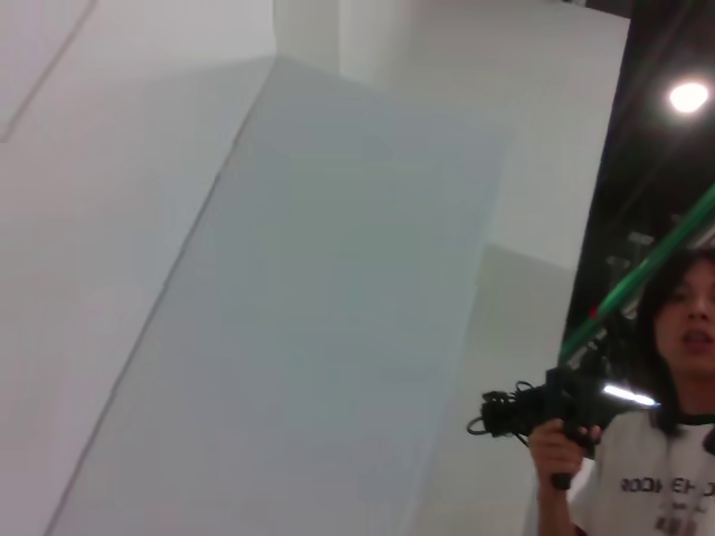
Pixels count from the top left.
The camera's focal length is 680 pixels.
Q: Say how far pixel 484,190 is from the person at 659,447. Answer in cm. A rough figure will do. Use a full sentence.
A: The Euclidean distance from pixel 484,190 to the person at 659,447 measures 47 cm.
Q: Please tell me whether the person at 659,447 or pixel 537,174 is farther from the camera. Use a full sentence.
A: Seen from the camera, of the person at 659,447 and pixel 537,174 the further one is pixel 537,174.
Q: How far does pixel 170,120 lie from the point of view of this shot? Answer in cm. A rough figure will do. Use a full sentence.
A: The picture puts pixel 170,120 at a depth of 75 cm.
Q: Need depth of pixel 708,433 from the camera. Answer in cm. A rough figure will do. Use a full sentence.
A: From the viewpoint of this photo, pixel 708,433 is 98 cm away.
